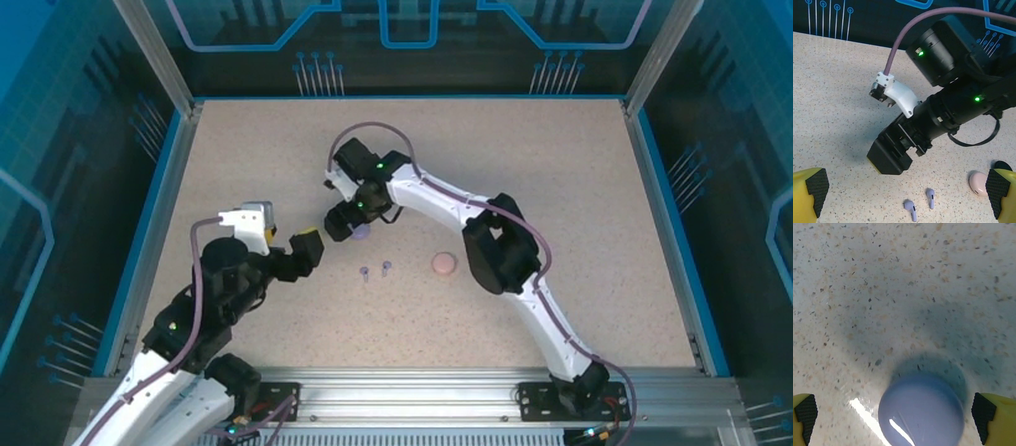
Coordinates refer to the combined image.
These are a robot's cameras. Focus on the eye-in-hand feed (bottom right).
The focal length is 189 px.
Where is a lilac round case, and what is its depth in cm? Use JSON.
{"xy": [921, 412], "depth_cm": 10.1}
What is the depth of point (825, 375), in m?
0.136
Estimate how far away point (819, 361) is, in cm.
13.6
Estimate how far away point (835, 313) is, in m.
0.131
